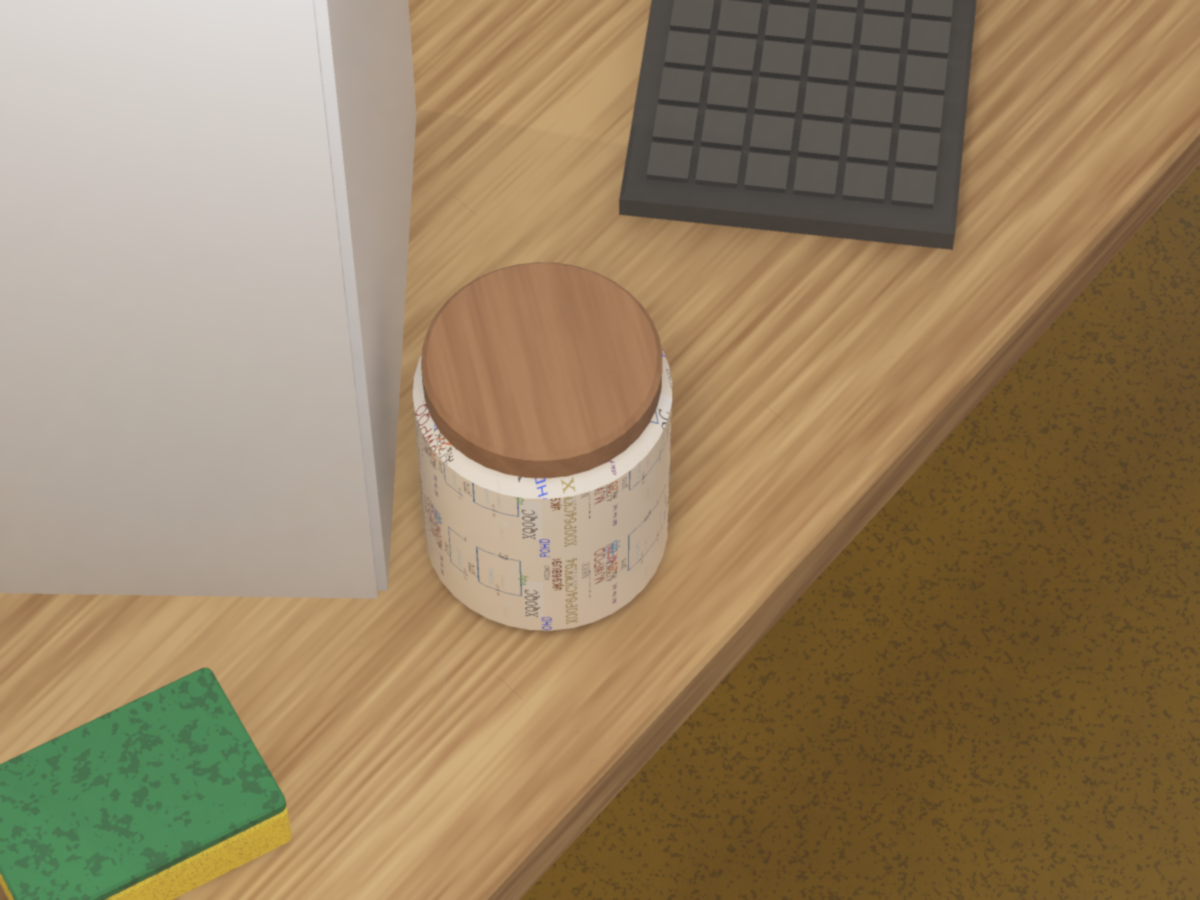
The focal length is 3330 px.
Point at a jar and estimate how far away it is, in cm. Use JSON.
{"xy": [543, 445], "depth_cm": 110.3}
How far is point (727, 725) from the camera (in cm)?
187.7
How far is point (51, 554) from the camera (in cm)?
118.1
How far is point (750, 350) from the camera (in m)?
1.263
